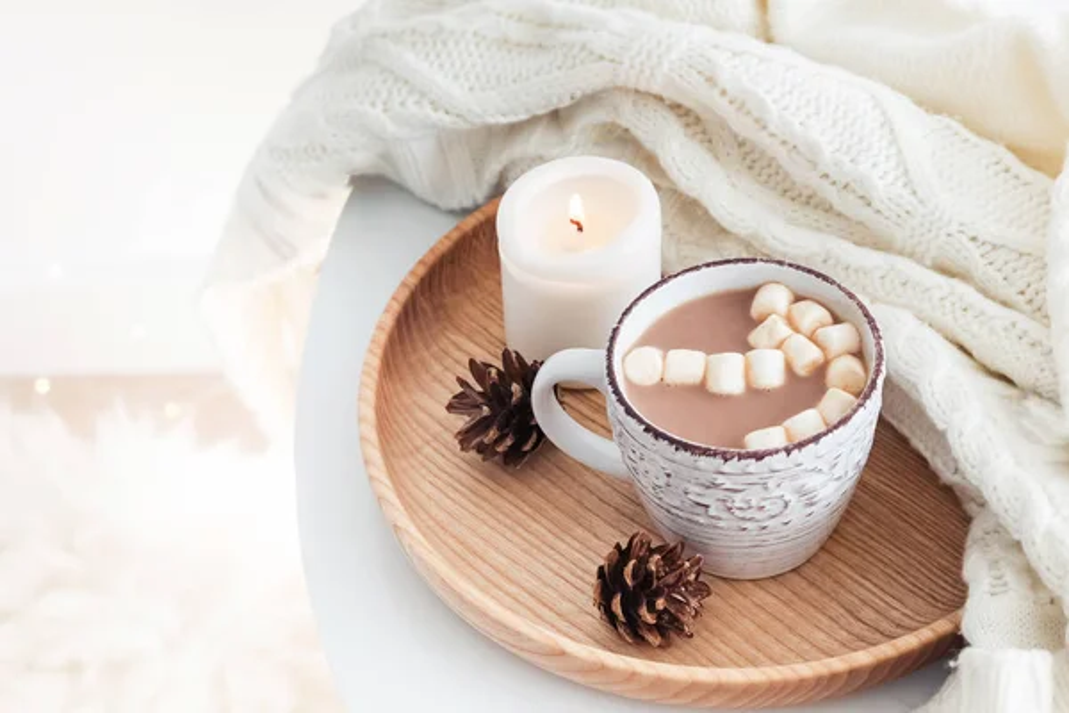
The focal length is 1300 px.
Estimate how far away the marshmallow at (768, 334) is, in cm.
58.9
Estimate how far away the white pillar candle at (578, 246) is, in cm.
68.6
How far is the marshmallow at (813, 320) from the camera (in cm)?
59.3
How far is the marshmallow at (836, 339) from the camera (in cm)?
58.0
